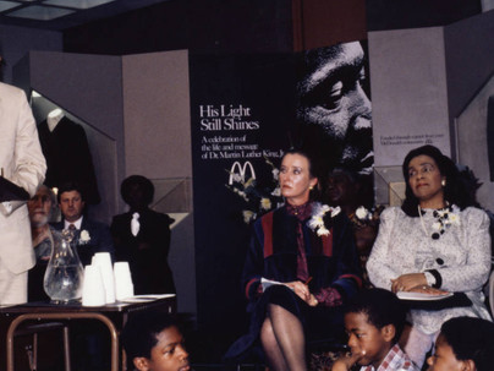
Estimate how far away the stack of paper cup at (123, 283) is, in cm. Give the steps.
Edges: (121, 261), (125, 300)
Real size: about 15.7 cm
Apparent size = sqrt((125 - 121)^2 + (300 - 261)^2) = 39 px
Focal length: about 820 px
Distance = focal length * real size / apparent size = 820 * 15.7 / 39 = 330.1 cm
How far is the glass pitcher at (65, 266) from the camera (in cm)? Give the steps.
Edges: (65, 229), (65, 303)
Real size: about 28.1 cm
Apparent size = 303 - 229 = 74 px
Distance = focal length * real size / apparent size = 820 * 28.1 / 74 = 311.4 cm
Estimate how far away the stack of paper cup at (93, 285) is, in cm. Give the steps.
Edges: (93, 264), (93, 307)
Real size: about 15.3 cm
Apparent size = 307 - 264 = 43 px
Distance = focal length * real size / apparent size = 820 * 15.3 / 43 = 291.8 cm
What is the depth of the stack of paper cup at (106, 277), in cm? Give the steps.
Edges: (100, 252), (107, 303)
Real size: about 20.0 cm
Apparent size = sqrt((107 - 100)^2 + (303 - 252)^2) = 51 px
Distance = focal length * real size / apparent size = 820 * 20.0 / 51 = 321.6 cm
